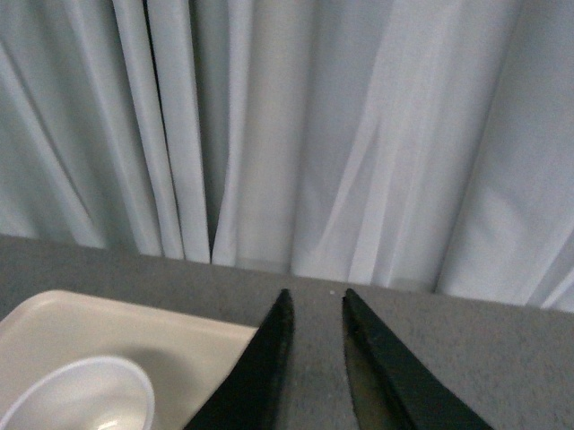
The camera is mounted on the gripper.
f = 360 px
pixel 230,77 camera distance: 13 inches
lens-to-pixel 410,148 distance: 13 inches
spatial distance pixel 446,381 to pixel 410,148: 9 inches
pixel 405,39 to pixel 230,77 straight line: 6 inches
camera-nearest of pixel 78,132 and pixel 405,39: pixel 405,39
